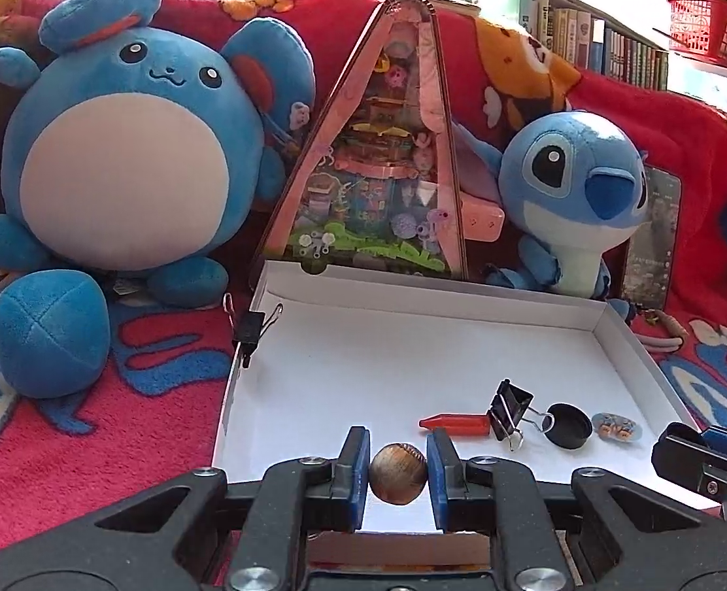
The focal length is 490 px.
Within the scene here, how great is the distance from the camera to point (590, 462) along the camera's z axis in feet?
0.921

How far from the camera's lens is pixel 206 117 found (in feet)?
0.990

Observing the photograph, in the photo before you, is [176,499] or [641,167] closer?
[176,499]

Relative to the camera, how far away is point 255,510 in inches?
3.13

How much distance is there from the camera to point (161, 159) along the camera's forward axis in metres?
0.288

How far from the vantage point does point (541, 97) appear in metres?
0.424

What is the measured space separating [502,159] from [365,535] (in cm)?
33.1

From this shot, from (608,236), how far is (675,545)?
1.228 ft

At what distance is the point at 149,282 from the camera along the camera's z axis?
35.2 cm

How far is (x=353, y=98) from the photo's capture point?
32.0 cm

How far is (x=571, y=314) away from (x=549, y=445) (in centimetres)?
15.6

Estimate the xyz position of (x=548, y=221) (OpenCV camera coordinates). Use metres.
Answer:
(0.152, -0.062, 0.382)

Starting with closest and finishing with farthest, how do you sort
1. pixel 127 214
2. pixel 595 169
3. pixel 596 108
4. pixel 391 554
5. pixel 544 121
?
pixel 391 554 < pixel 127 214 < pixel 595 169 < pixel 544 121 < pixel 596 108

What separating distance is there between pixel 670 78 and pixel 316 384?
56.0 cm

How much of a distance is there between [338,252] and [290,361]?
0.108 meters

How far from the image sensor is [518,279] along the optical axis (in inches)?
15.79

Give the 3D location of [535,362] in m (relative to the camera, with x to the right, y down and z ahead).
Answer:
(0.135, 0.052, 0.365)

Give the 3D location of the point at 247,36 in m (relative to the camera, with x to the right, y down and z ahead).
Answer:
(-0.089, -0.193, 0.321)

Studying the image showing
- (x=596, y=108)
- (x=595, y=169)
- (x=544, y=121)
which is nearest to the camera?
(x=595, y=169)

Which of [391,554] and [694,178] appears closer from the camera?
[391,554]

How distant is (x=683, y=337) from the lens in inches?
16.11

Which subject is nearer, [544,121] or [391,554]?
[391,554]

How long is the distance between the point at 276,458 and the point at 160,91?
239 mm
